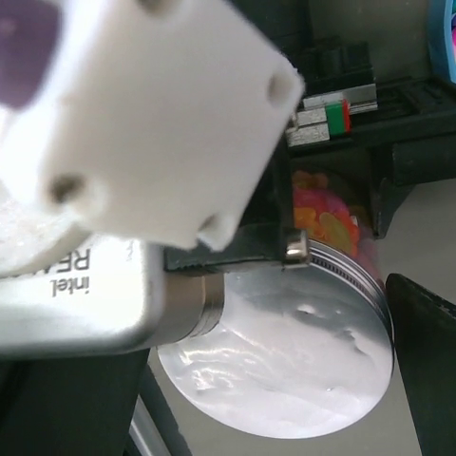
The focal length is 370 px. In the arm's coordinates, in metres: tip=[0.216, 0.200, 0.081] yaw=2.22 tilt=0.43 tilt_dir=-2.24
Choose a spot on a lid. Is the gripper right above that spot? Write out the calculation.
Lid: pixel (294, 365)
Where the gripper would land: (287, 210)
Gap right in the image ≈ 0.012 m
Gap up in the image ≈ -0.014 m
Image right, in the arm's axes = (cos(yaw), sin(yaw)) = (cos(2.22), sin(2.22)) = (-0.605, 0.797)
Image up, in the arm's axes = (-sin(yaw), cos(yaw)) = (-0.797, -0.605)
Move = gap right * image right + gap up * image up = 0.012 * (-0.605, 0.797) + (-0.014) * (-0.797, -0.605) = (0.004, 0.018) m
Goal = tip + move = (0.216, 0.200) + (0.004, 0.018) = (0.220, 0.218) m
Length of the move = sqrt(0.004^2 + 0.018^2) = 0.018 m
Lined up (within 0.02 m)? 0.018 < 0.02, so yes
